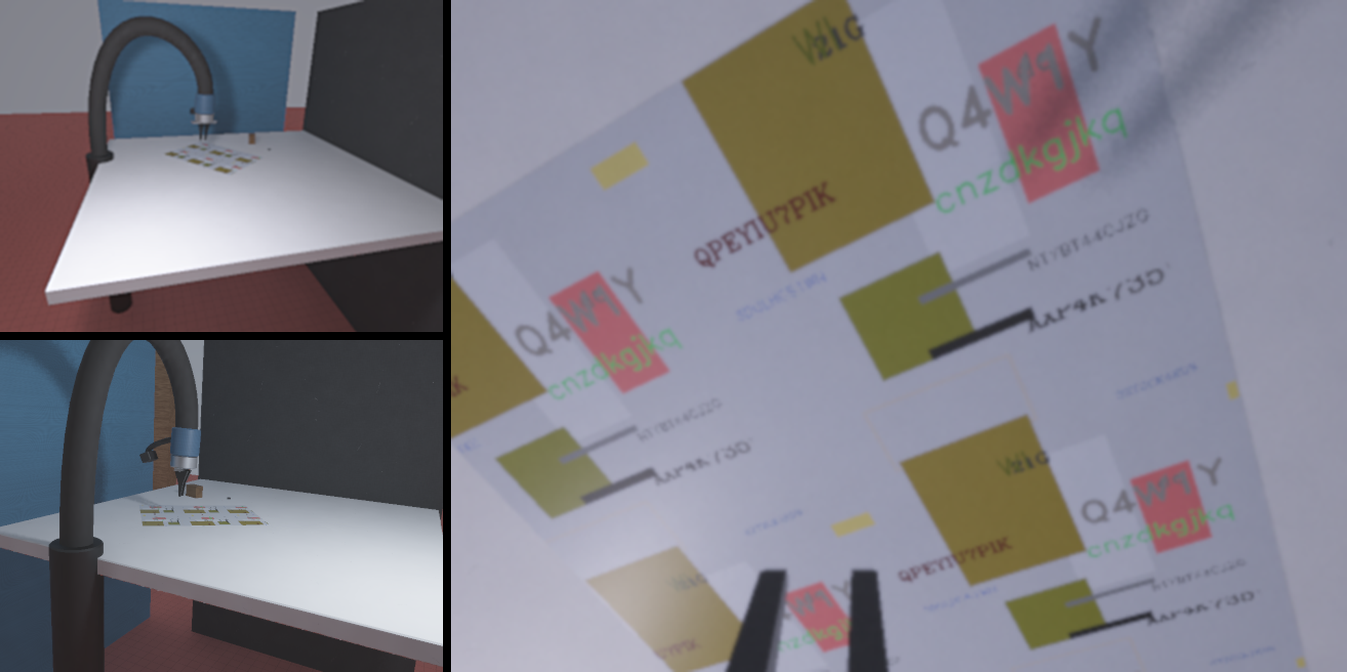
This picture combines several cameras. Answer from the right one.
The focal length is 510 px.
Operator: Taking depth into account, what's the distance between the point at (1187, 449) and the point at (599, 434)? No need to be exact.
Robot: 7 in
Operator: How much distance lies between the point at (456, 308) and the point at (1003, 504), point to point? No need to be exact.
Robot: 6 in
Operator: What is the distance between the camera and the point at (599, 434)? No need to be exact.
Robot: 6 in
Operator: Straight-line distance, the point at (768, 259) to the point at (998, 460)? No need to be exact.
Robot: 3 in
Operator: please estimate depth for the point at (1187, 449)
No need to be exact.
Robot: 6 in
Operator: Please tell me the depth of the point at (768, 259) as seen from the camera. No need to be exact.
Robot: 5 in
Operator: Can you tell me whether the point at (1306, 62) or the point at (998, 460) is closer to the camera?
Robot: the point at (1306, 62)
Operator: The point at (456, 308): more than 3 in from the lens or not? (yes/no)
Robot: yes
